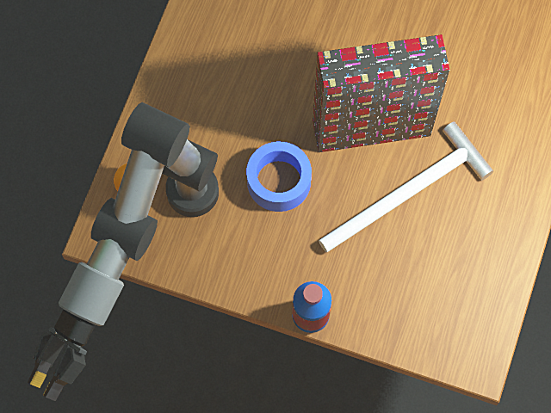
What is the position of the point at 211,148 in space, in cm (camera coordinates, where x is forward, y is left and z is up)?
(235.2, 11.1, 10.1)

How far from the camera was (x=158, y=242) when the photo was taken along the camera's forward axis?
229.5 cm

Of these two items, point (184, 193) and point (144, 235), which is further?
point (184, 193)

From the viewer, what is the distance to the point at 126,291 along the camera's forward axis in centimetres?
318.5

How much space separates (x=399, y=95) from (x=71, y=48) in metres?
1.43

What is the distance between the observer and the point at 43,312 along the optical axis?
3168 millimetres

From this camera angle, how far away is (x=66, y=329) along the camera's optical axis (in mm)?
1952

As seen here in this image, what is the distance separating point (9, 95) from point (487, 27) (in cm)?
138.8

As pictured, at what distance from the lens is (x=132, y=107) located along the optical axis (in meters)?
2.38

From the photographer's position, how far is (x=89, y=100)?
334.7 cm

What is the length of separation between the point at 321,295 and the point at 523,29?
661 millimetres

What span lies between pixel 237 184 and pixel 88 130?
1076 millimetres

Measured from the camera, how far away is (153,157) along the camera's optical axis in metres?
1.91

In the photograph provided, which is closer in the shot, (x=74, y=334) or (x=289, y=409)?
(x=74, y=334)

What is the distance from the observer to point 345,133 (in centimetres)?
228.5

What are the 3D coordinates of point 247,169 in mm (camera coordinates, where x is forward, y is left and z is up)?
(2288, 47, 63)

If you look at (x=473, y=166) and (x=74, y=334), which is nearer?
(x=74, y=334)
